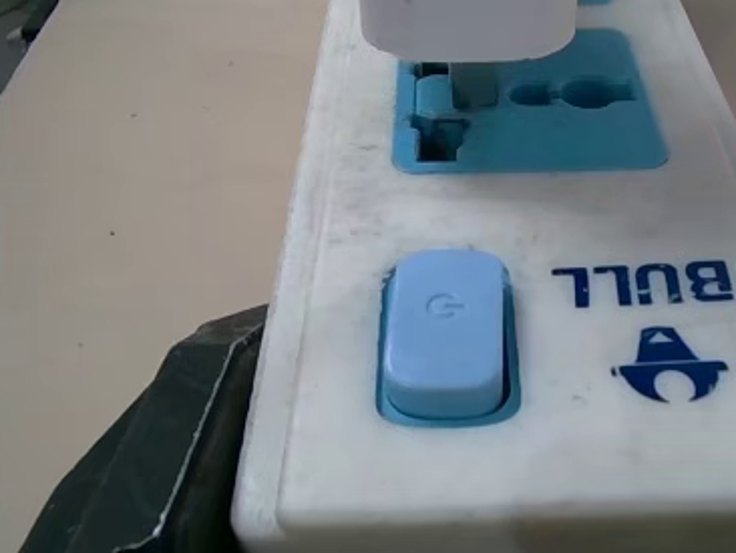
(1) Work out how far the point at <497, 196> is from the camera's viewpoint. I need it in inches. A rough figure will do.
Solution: Roughly 3 in.
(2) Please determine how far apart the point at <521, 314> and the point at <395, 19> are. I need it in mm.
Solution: Best guess: 33 mm.
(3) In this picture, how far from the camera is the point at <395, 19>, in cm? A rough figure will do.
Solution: Approximately 8 cm.
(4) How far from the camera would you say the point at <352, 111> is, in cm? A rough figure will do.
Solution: About 10 cm from the camera.
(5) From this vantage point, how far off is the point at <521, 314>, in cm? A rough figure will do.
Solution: That's 7 cm.
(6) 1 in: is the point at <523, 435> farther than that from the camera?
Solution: Yes
